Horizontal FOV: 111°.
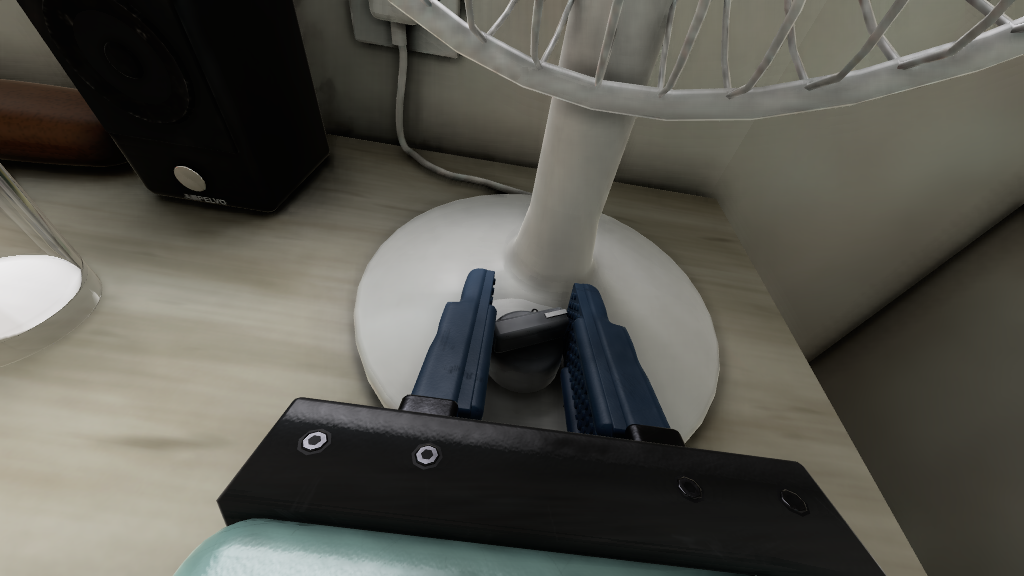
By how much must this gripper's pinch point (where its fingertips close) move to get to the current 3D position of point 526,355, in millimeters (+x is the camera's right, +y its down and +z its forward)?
(-2, 18, -17)

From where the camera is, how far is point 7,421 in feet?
0.475

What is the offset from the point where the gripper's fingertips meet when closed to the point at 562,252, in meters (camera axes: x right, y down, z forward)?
(0.016, -0.024, 0.015)

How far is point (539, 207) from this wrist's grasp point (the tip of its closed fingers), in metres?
0.044

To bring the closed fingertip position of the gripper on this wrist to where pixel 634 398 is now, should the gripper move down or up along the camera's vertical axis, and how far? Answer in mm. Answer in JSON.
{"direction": "down", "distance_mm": 20}

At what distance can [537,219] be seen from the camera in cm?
16.5

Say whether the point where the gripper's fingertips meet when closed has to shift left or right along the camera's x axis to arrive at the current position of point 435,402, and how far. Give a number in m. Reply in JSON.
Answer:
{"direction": "left", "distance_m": 0.024}

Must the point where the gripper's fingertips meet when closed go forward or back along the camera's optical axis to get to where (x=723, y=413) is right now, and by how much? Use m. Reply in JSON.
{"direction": "forward", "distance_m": 0.036}

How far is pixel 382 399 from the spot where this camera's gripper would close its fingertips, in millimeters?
77

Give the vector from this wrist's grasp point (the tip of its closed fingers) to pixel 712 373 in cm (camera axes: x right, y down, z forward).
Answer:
(9.7, 3.7, 3.4)

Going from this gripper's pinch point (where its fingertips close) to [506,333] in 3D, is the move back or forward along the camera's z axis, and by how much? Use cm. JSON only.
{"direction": "back", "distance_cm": 2.4}

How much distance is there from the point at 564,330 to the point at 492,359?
0.030 meters

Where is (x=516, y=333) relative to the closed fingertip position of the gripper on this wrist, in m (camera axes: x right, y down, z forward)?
(-0.006, 0.009, -0.023)

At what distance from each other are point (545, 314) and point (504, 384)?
32 mm

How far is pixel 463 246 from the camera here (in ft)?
0.679

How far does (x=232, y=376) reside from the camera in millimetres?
169

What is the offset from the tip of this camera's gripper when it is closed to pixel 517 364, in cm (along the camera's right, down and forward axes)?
(-0.5, 2.1, -2.0)

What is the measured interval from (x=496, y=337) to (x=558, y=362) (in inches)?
1.12

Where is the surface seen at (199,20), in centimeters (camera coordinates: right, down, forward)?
(-14.9, -12.8, 17.2)

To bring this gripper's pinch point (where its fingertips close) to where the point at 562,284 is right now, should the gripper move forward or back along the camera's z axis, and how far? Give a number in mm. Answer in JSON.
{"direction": "forward", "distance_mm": 26}
